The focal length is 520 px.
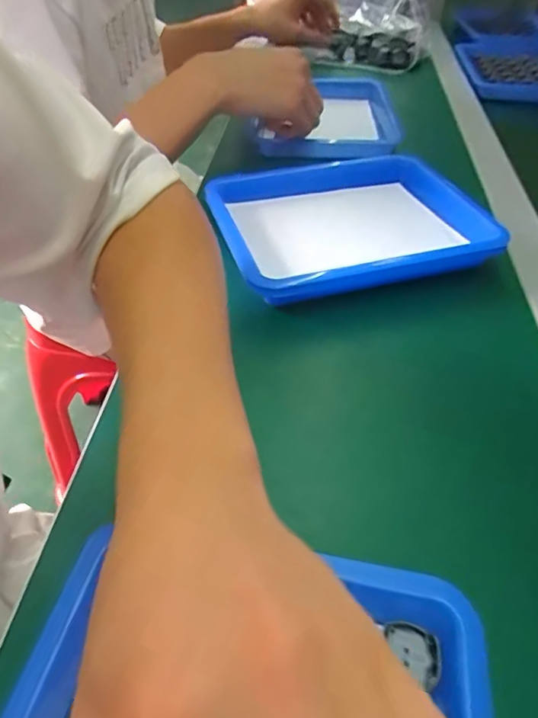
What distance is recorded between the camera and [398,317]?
1.325 ft

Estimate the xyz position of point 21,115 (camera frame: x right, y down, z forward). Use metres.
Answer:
(-0.110, -0.108, 0.233)

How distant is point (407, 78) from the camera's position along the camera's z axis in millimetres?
827

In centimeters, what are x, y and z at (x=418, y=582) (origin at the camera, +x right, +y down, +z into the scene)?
(6.5, 9.7, 22.8)

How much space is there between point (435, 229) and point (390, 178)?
0.074 m

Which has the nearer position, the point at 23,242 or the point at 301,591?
the point at 301,591

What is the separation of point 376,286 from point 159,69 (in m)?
0.545

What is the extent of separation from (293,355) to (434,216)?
198mm

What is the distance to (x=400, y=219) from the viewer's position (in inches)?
19.84

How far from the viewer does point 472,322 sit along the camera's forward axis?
1.293 ft

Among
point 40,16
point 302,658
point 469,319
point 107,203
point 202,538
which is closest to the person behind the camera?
point 302,658

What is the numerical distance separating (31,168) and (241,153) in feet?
1.408

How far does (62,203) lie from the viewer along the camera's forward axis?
25.4 cm

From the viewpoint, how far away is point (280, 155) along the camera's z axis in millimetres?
597

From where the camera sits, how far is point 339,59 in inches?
34.55

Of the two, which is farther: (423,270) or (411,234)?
(411,234)

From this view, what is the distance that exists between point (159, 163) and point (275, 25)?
0.754m

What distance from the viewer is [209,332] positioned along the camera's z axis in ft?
0.819

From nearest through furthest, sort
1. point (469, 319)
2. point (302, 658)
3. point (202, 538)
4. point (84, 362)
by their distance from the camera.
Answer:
point (302, 658), point (202, 538), point (469, 319), point (84, 362)

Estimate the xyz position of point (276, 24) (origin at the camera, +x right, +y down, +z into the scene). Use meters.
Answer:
(0.012, -0.576, 0.901)

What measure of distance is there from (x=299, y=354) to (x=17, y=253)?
223 millimetres

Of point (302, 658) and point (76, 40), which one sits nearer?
point (302, 658)

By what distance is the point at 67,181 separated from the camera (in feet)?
0.816
